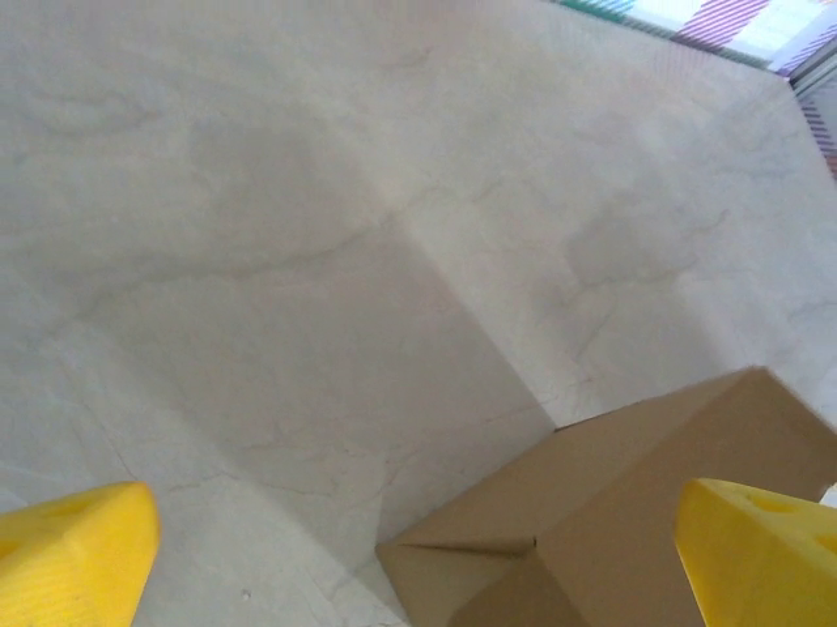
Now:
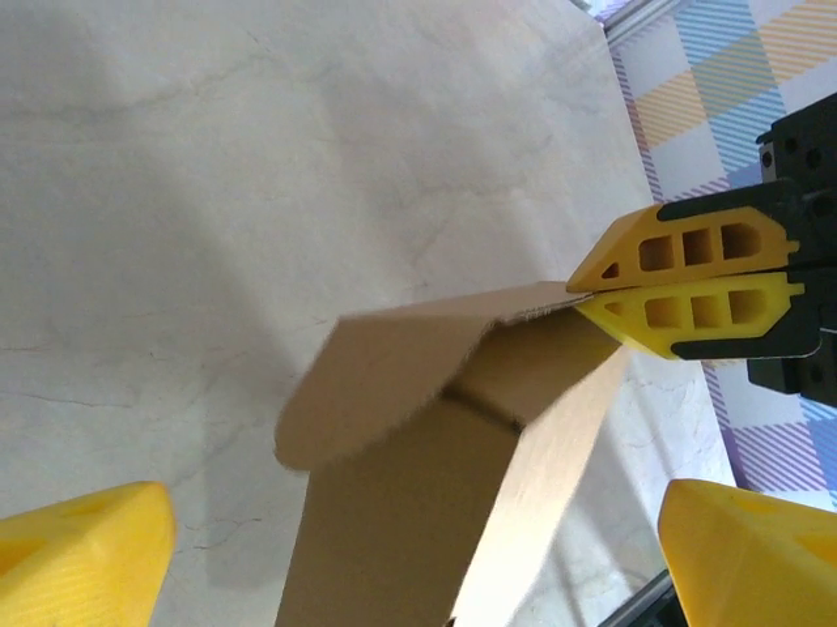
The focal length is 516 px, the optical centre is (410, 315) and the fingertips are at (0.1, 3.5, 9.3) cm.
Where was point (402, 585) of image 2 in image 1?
out of view
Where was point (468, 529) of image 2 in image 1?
out of view
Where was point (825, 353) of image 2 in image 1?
out of view
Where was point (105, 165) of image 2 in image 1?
[316, 298]
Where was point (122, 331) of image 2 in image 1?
[326, 432]
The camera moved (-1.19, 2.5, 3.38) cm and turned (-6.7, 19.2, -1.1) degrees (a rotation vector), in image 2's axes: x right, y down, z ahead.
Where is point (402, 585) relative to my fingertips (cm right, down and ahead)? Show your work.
In image 1: out of view, so can't triangulate
Depth by eye ≈ 13.1 cm
Right of the camera = (x − centre x) × depth ÷ focal length = (402 − 410) × 13.1 ÷ 516 = -0.2 cm
Down from the camera = (y − centre y) × depth ÷ focal length = (585 − 315) × 13.1 ÷ 516 = 6.9 cm
Offset = (right, down, depth) − fingertips = (-0.2, 6.9, 13.1) − (0.1, 3.5, 9.3) = (-0.3, 3.4, 3.8) cm
If I closed now, would that point be between the fingertips? no
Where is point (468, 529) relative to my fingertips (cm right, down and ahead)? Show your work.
In image 1: out of view, so can't triangulate
Depth by eye ≈ 11.8 cm
Right of the camera = (x − centre x) × depth ÷ focal length = (468 − 410) × 11.8 ÷ 516 = 1.3 cm
Down from the camera = (y − centre y) × depth ÷ focal length = (529 − 315) × 11.8 ÷ 516 = 4.9 cm
Offset = (right, down, depth) − fingertips = (1.3, 4.9, 11.8) − (0.1, 3.5, 9.3) = (1.2, 1.4, 2.5) cm
If I closed now, would that point be between the fingertips? no
